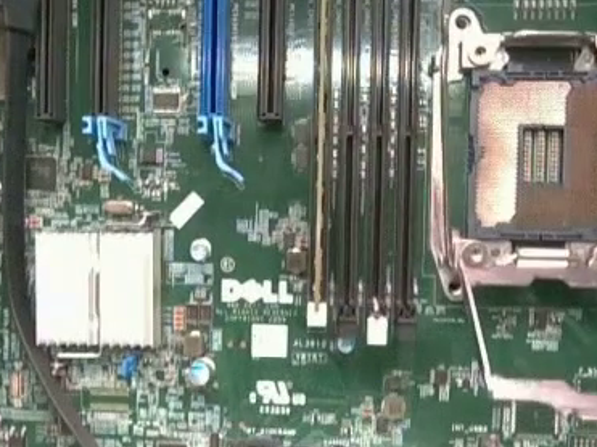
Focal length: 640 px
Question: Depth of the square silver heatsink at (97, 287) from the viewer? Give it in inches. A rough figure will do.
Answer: About 9 in

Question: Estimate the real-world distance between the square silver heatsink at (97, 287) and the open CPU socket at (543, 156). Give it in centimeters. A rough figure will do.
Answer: About 17 cm

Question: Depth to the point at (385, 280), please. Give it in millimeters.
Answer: About 227 mm

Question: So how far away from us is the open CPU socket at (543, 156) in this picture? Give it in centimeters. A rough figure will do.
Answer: About 23 cm

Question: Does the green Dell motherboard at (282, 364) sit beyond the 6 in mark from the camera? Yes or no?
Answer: Yes

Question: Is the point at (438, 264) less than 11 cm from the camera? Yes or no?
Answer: No

